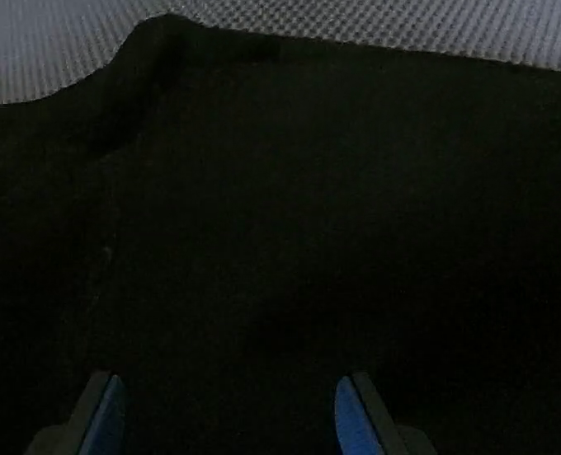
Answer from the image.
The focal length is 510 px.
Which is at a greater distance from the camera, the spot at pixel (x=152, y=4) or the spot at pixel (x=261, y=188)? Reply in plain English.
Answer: I'd go with the spot at pixel (x=152, y=4).
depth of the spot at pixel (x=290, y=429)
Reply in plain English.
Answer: It's roughly 11.9 centimeters from the lens.
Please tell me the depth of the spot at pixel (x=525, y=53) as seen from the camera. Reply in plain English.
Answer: Depth: 19.2 centimeters.
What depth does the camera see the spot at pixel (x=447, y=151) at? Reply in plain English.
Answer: 15.1 centimeters, roughly.
